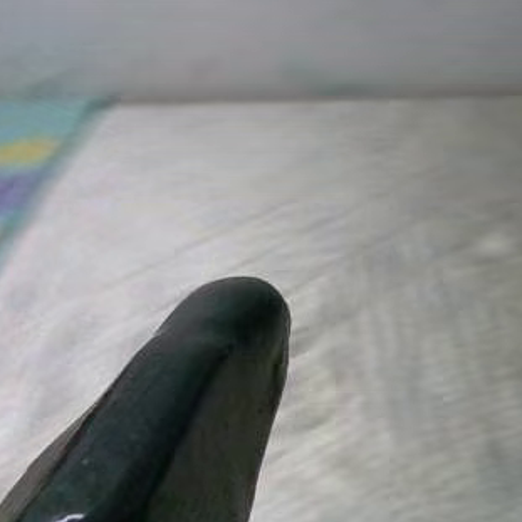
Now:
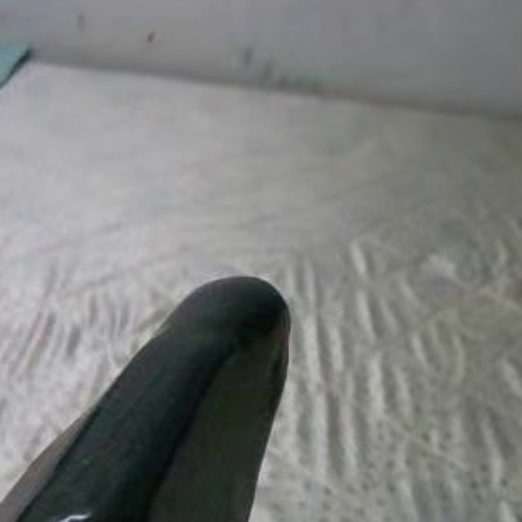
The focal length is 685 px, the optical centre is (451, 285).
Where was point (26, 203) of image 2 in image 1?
[114, 234]
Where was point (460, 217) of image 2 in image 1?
[507, 196]
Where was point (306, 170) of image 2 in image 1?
[357, 171]
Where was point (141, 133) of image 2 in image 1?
[206, 157]
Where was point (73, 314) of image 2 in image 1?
hidden
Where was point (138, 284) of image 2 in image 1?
hidden
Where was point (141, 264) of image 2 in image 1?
[217, 275]
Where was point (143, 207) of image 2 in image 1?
[214, 224]
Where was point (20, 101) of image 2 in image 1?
[100, 143]
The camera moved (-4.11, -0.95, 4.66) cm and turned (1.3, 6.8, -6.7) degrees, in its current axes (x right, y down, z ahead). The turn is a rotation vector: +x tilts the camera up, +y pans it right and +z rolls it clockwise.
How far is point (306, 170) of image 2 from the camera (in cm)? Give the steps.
In image 1: (357, 171)
Lens distortion: small
Without the rotation = (357, 171) rotated by (-1.3, -6.8, 6.7) degrees = (287, 169)
Shift in x = 287 - 306 = -19 px
Pixels from centre = 287 - 451 = -164 px
Depth = (focal length * move right - pixels from centre * move ahead) / shift = (685 * (-4.11) - (-164) * 4.66) / (-19) = (-2815.35 - (-764.24)) / (-19) = -2051.11 / (-19) = 108.0 cm
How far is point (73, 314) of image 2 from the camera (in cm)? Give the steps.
In image 1: hidden, so can't triangulate
Estimated depth ≈ 69.1 cm
